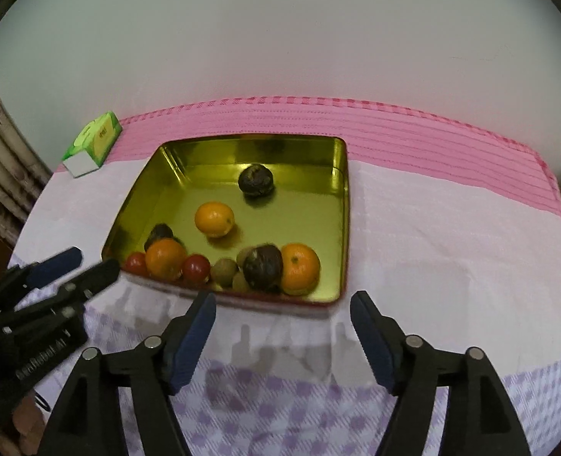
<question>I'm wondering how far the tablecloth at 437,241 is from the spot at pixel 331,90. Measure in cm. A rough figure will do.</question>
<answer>About 29 centimetres.</answer>
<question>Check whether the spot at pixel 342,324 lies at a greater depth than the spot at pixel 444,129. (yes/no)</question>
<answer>No.</answer>
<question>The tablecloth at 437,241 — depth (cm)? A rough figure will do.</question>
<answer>About 21 centimetres.</answer>
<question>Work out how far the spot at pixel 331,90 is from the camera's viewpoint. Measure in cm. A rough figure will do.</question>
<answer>About 35 centimetres.</answer>
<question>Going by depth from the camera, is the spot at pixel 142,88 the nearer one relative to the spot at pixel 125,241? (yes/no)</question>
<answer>No.</answer>
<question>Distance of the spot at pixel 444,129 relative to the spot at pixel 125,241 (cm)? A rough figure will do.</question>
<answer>About 49 centimetres.</answer>
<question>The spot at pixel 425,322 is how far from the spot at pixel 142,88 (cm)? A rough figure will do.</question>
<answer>About 62 centimetres.</answer>
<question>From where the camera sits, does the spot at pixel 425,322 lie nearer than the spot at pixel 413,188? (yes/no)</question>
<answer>Yes.</answer>
